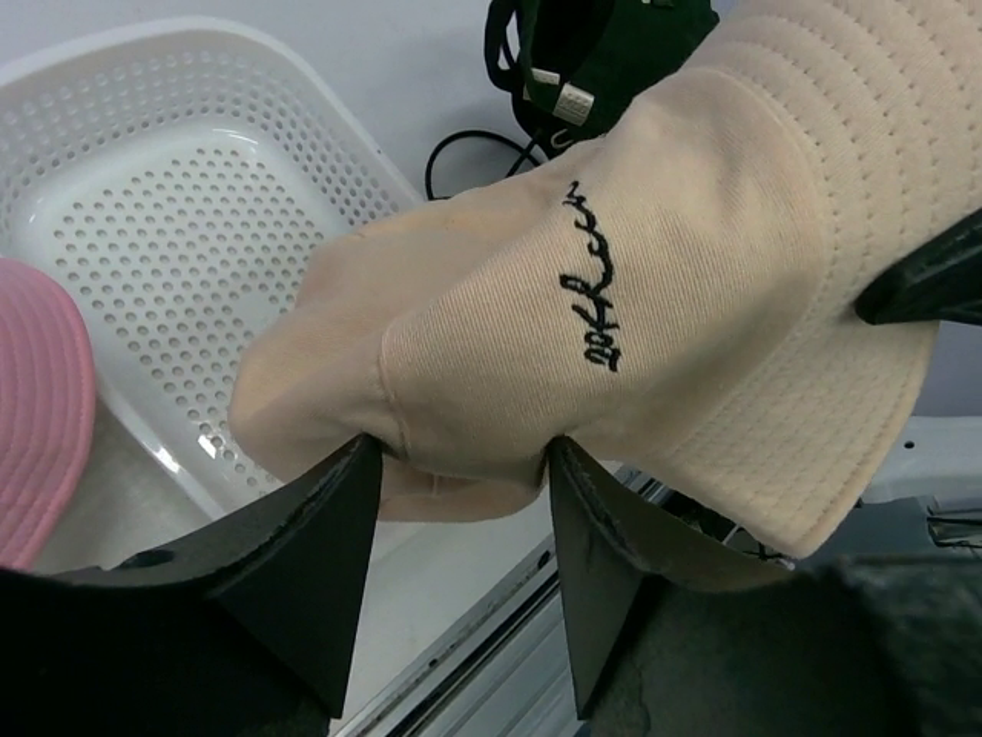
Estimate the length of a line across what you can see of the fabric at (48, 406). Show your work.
Real size ≈ 12.2 cm
Edges: (48, 278), (48, 535)
Size in the image = 535 - 278 = 257 px
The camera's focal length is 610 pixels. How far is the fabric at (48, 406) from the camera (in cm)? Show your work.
Distance from the camera = focal length × real size / size in the image = 610 × 12.2 / 257 = 29.0 cm
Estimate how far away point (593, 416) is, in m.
0.135
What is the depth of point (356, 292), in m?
0.156
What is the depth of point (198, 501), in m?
0.318
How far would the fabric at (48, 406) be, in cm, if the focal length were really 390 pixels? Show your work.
Distance from the camera = focal length × real size / size in the image = 390 × 12.2 / 257 = 18.5 cm
